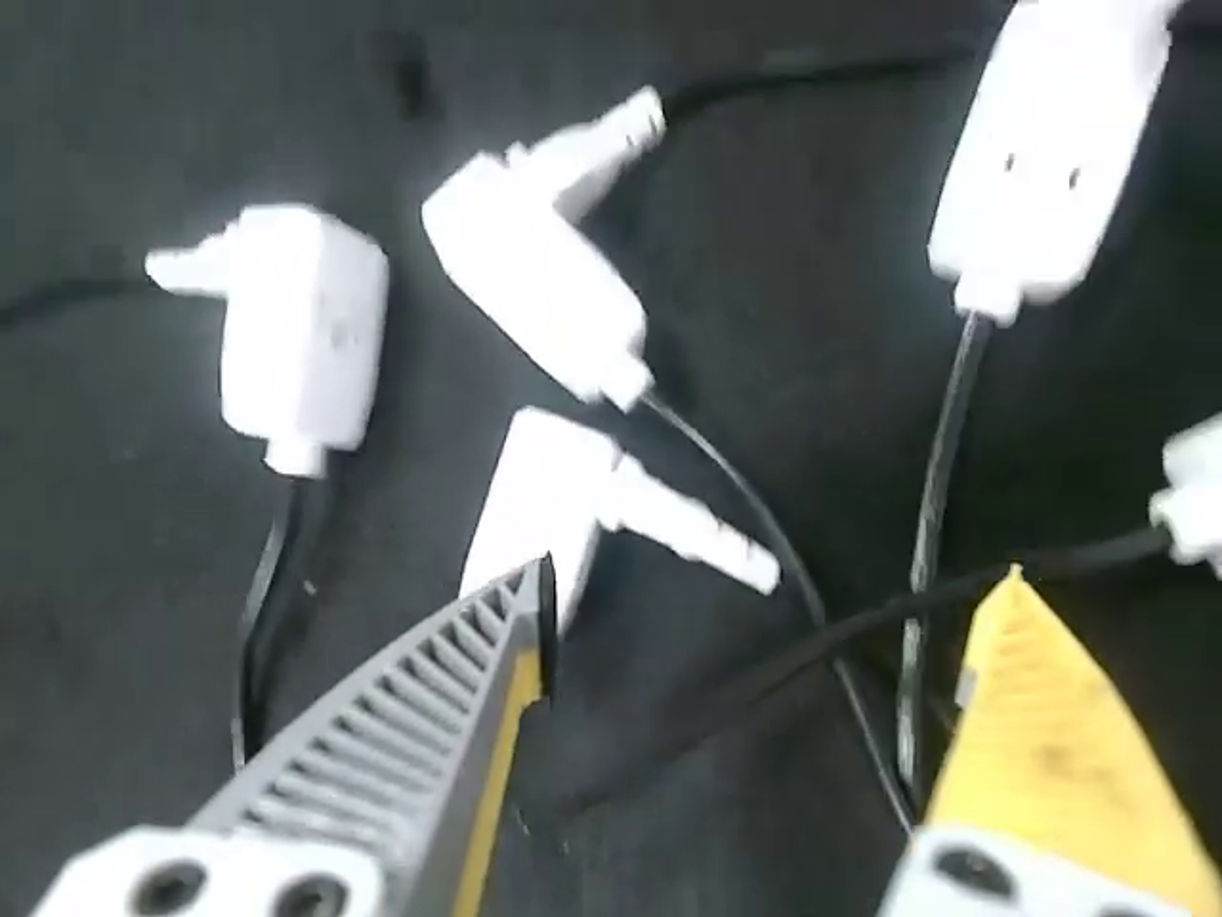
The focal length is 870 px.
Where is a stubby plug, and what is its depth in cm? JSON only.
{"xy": [296, 335], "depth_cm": 18.5}
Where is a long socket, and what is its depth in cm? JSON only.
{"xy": [1049, 144], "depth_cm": 16.2}
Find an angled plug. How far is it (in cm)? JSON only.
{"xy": [537, 277], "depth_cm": 17.6}
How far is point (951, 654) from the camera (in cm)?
17.6
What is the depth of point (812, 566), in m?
0.185
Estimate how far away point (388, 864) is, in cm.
7.5
